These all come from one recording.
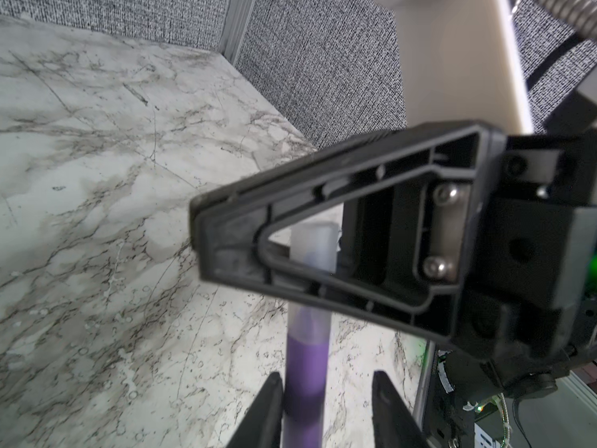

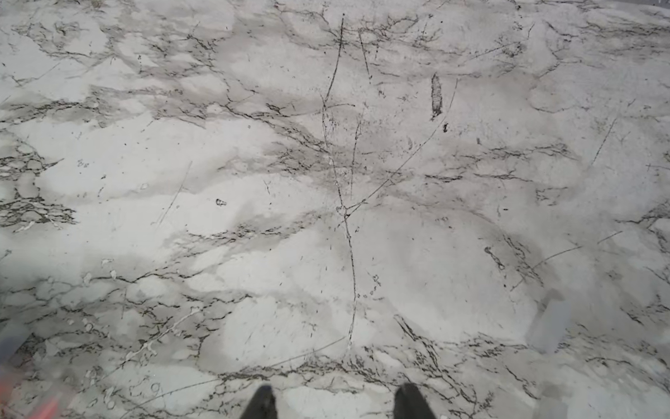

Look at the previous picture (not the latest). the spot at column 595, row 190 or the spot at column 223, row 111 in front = spot at column 595, row 190
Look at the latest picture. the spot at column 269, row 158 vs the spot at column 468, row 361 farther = spot at column 269, row 158
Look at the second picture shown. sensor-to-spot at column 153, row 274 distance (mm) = 278
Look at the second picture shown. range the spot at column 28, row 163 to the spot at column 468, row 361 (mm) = 371
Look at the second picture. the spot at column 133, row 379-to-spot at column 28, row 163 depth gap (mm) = 55
